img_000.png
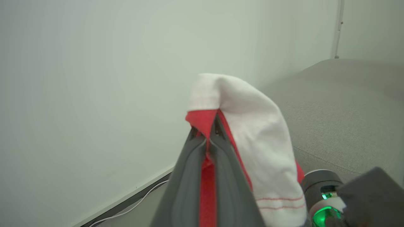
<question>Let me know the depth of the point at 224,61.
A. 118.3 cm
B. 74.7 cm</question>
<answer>B</answer>
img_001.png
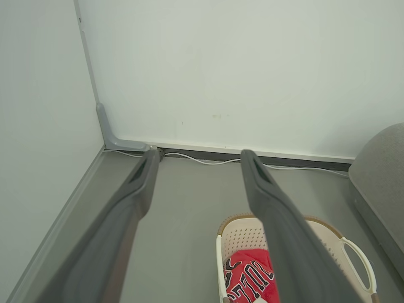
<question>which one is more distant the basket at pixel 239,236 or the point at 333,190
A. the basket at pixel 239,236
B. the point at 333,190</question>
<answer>B</answer>
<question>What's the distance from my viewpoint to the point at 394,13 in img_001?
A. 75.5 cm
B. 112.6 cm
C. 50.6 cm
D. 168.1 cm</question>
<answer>C</answer>
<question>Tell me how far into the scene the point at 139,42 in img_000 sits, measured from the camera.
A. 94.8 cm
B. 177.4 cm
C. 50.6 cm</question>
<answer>C</answer>
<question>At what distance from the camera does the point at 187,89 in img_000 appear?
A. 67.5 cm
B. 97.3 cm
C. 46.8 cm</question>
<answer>A</answer>
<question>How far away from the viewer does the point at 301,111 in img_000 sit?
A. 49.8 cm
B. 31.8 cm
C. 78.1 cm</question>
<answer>A</answer>
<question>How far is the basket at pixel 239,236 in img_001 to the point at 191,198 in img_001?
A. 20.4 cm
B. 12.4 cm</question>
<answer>A</answer>
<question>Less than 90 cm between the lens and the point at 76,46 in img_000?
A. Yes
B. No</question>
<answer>A</answer>
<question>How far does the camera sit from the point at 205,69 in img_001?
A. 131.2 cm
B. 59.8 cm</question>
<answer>B</answer>
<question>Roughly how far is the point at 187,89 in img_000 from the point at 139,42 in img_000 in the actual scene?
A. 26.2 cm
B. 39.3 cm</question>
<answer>A</answer>
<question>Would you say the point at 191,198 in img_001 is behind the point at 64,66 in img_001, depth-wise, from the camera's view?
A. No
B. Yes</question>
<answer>B</answer>
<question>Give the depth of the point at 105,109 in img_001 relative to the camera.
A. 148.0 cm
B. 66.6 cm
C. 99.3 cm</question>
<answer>B</answer>
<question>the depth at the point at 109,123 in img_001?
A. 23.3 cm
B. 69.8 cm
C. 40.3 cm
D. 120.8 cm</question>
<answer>B</answer>
